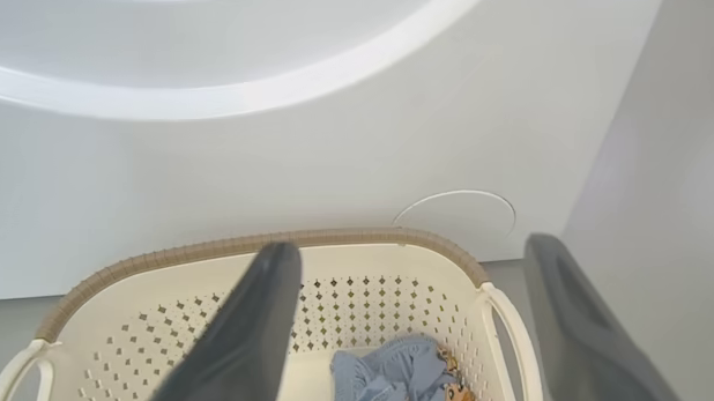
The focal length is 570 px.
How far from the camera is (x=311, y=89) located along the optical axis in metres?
0.336

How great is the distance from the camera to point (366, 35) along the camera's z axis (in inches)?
12.55

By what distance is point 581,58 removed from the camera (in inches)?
12.82

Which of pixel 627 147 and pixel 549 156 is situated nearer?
pixel 549 156

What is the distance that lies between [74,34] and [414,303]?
0.282 metres

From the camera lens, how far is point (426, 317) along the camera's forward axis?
437mm

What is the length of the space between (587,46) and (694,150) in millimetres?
369

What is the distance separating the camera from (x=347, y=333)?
461 millimetres

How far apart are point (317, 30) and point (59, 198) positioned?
0.686 feet

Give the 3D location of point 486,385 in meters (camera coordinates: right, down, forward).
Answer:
(0.084, 0.119, 0.369)

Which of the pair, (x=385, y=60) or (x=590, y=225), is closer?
(x=385, y=60)

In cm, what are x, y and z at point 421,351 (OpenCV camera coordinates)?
(4.8, 11.2, 42.8)

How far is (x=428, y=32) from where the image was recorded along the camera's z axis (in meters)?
0.306

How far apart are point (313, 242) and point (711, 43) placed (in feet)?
2.158

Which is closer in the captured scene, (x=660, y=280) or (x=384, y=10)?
(x=384, y=10)

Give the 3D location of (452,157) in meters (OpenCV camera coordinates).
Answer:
(0.066, -0.029, 0.390)

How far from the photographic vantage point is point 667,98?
64.6 centimetres

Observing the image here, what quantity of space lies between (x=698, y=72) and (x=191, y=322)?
0.662m

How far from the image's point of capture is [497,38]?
31.0cm

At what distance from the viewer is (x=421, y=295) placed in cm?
42.3

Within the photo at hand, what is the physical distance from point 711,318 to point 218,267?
16.35 inches
